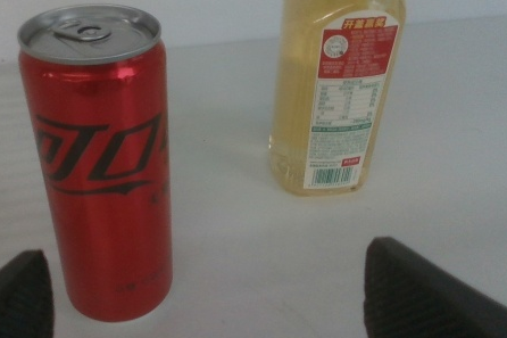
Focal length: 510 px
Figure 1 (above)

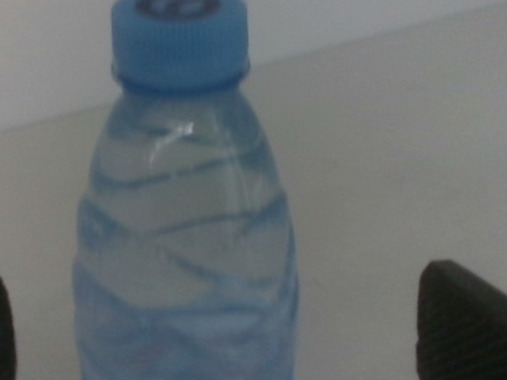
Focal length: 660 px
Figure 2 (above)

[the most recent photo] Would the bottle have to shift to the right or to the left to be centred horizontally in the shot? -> right
